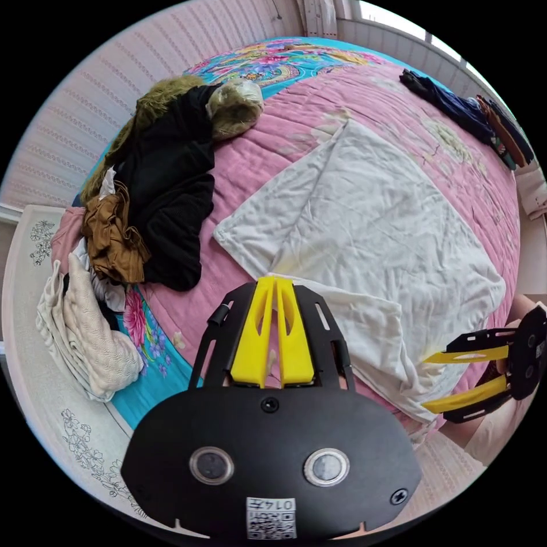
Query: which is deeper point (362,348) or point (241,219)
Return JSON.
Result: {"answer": "point (241,219)"}
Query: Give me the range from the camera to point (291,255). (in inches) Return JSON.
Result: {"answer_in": 9.7}
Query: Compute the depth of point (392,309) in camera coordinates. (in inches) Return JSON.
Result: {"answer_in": 8.7}
